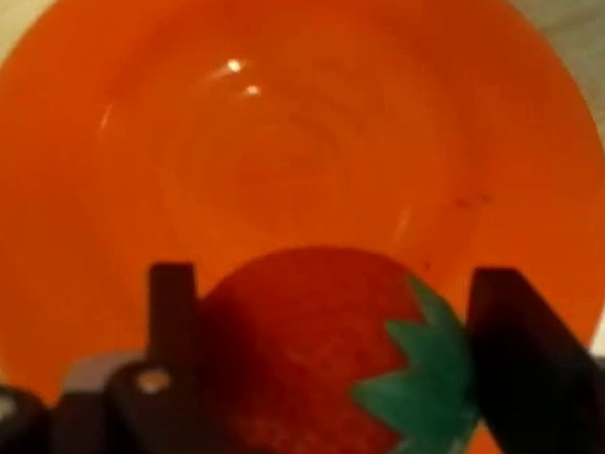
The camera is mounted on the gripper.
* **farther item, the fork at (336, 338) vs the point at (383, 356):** No fork in view
* **the orange bowl at (269, 111) distance to camera:** 0.225 metres
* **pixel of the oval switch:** No oval switch in view
